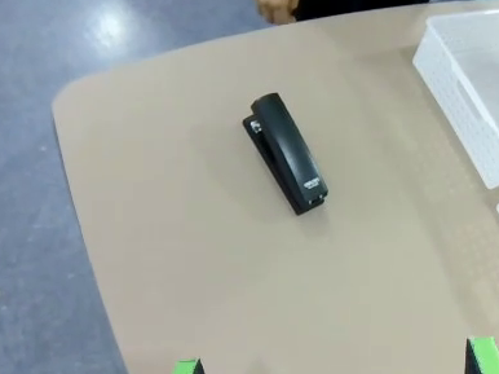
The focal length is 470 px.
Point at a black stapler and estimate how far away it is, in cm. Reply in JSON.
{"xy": [272, 130], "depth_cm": 44.0}
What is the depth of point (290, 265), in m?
0.455
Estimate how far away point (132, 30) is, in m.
1.588
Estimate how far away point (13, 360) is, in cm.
117.1
